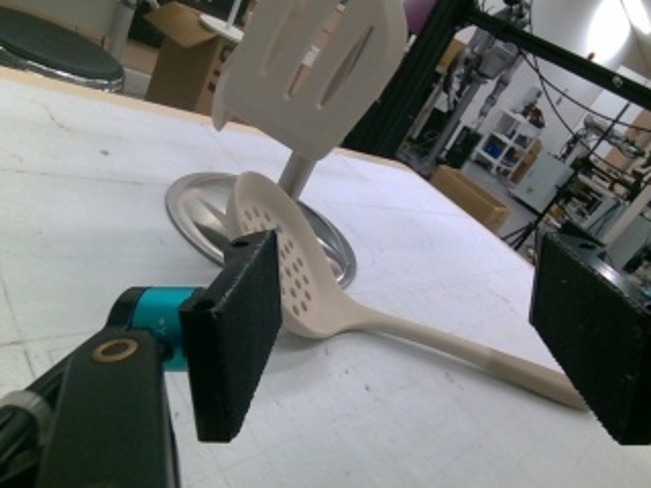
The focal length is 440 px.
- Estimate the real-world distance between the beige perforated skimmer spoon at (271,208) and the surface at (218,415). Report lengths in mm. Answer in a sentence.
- The real-world distance between the beige perforated skimmer spoon at (271,208) and the surface at (218,415) is approximately 211 mm.
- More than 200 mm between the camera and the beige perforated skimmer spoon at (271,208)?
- Yes
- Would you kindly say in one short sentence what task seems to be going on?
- It looks as though a gripper is being positioned to pick up or move kitchen utensils on a white table.
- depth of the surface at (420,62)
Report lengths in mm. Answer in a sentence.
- The estimated depth of the surface at (420,62) from the camera is 1389 mm.
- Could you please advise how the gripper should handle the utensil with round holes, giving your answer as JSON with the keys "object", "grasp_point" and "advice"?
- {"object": "beige perforated utensil", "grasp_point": "the long handle", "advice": "Close the jaws gently across the handle, lift slowly, and avoid bumping the slotted utensil and metal object nearby."}
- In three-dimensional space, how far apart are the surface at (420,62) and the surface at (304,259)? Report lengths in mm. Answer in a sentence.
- The straight-line distance between the surface at (420,62) and the surface at (304,259) is 1287 mm.
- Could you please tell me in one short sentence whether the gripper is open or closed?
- The gripper is open, with a wide gap between its two black jaws.
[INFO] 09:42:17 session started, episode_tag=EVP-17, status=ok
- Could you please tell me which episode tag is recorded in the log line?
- The recorded episode tag is EVP-17.
